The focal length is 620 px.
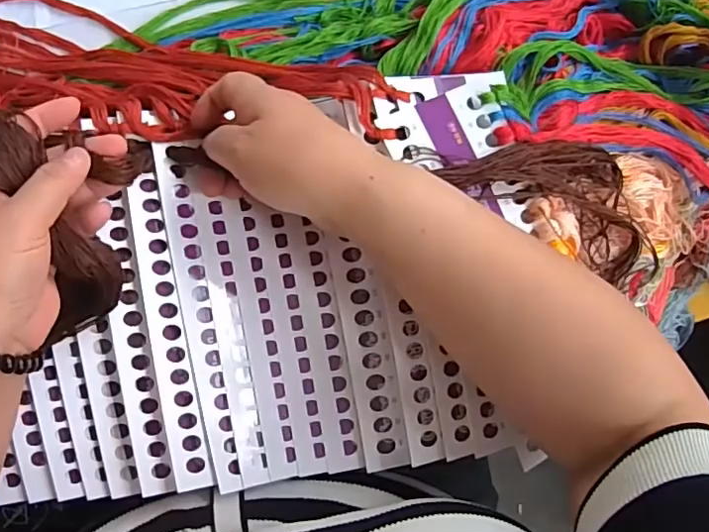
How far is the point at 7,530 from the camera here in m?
0.436

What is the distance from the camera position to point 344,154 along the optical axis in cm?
31.1

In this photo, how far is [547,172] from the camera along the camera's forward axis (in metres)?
0.403

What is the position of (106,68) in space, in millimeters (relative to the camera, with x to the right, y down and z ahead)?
(-174, -145, 402)

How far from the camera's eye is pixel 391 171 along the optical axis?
1.011 feet

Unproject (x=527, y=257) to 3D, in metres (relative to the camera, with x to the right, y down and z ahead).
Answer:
(0.088, -0.005, 0.301)

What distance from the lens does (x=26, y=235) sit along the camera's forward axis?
0.259 m

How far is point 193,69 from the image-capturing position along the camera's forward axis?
1.332 ft

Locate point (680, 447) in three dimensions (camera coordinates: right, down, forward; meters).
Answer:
(0.171, 0.088, 0.273)

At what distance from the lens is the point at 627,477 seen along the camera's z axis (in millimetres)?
278

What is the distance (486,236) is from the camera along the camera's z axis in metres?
0.303

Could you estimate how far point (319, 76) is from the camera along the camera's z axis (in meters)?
0.402
